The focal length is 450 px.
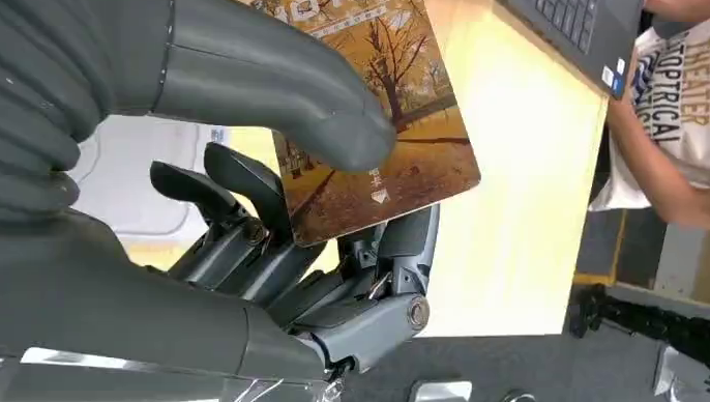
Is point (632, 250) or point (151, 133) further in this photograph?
point (632, 250)

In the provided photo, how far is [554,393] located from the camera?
2.038 metres

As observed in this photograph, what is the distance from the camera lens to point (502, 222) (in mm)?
433

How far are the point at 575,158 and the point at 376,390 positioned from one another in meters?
1.114

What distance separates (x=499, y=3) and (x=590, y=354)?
7.706 ft

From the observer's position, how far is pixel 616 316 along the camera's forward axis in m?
1.939

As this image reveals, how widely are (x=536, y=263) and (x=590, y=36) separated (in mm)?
246

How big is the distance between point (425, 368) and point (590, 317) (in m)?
1.041

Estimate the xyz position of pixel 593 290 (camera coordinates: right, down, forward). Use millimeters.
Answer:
(1170, 439, 2096)

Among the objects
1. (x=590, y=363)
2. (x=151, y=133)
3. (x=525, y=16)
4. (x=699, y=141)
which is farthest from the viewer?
(x=590, y=363)

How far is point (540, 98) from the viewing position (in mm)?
444

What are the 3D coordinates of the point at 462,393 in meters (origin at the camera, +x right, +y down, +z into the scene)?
(0.395, 0.707, 1.601)

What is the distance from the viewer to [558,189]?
1.573 ft

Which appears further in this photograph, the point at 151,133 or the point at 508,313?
the point at 508,313

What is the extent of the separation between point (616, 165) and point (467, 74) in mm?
592

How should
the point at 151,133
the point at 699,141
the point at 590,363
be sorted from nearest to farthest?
the point at 151,133 < the point at 699,141 < the point at 590,363

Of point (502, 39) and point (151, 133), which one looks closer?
point (151, 133)

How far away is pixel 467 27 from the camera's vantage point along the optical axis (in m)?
0.369

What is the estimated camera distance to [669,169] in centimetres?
71.9

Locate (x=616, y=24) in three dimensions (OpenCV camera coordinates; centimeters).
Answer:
(29.0, -19.6, 47.8)

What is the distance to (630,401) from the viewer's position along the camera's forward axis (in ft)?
8.635

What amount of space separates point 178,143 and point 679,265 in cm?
295.8

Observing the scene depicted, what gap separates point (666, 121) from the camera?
75.1cm
